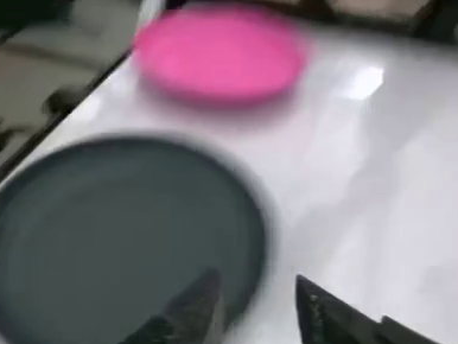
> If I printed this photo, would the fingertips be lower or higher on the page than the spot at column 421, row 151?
lower
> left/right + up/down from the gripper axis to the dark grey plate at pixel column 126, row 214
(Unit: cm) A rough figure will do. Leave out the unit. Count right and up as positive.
[-8, -4]
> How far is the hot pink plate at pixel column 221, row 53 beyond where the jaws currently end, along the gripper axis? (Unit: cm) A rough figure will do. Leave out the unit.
39
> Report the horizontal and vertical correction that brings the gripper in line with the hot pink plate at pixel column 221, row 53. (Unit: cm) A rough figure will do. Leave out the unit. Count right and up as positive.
[-1, +8]
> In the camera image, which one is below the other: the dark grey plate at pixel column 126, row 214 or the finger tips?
the finger tips
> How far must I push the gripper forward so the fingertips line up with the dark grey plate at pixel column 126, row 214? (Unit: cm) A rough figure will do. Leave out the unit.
17
